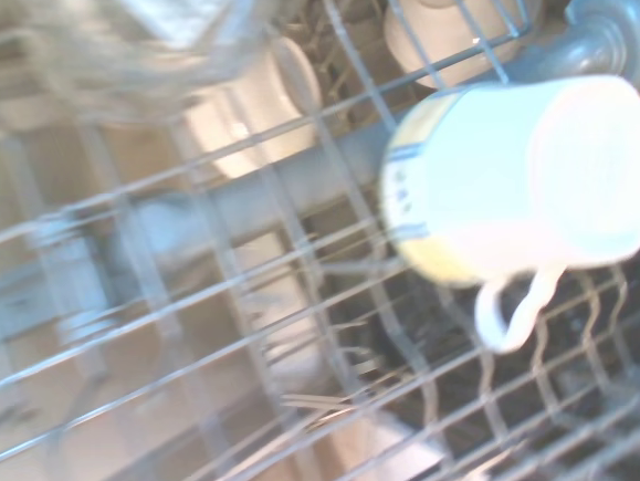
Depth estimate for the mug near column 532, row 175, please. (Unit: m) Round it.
0.21
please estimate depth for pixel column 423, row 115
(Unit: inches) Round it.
11
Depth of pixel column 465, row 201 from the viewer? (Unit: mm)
240
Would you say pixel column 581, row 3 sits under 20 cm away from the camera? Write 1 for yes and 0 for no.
0
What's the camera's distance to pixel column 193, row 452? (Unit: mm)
630
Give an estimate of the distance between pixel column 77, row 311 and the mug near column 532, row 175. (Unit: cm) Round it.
20
